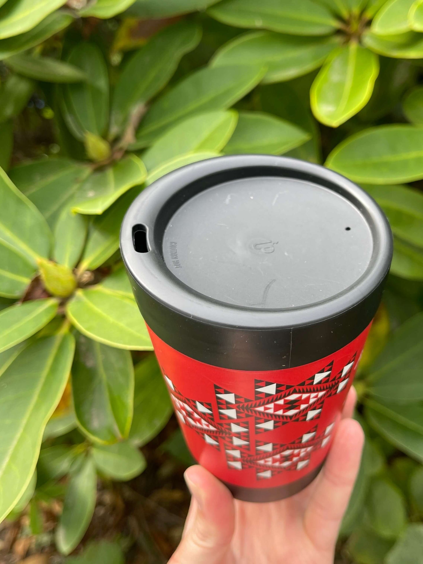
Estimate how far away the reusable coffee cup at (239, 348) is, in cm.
19.6
